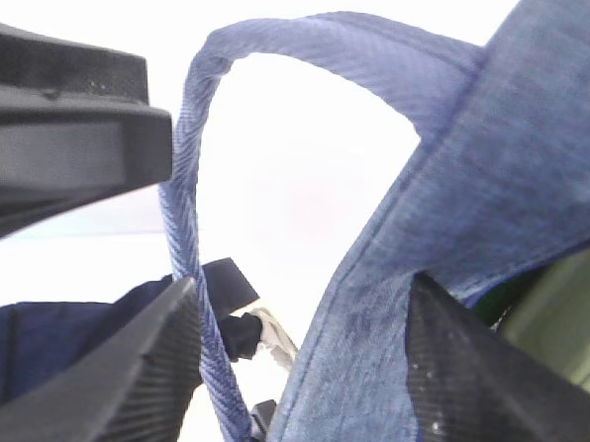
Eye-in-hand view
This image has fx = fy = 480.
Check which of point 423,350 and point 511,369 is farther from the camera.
point 423,350
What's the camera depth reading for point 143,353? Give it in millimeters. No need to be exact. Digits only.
84
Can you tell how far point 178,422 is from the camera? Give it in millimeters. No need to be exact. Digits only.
104
